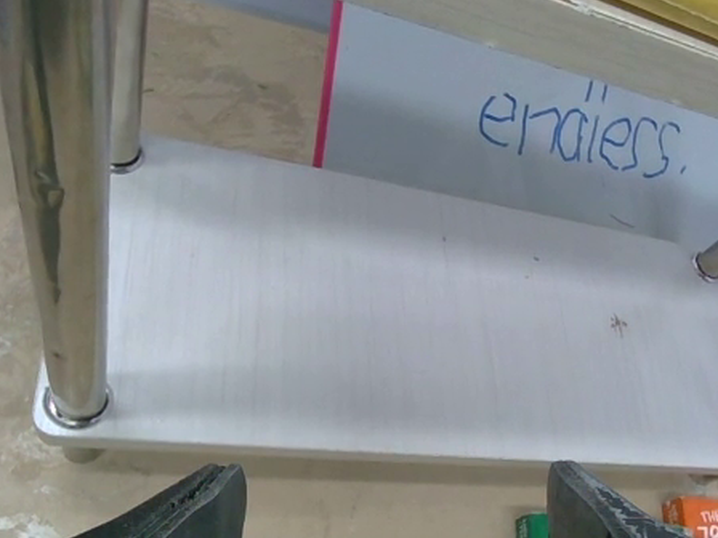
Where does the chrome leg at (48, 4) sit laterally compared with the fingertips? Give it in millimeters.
72 mm to the left
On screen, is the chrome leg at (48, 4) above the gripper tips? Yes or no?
yes
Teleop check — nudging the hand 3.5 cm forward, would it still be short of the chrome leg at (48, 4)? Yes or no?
yes
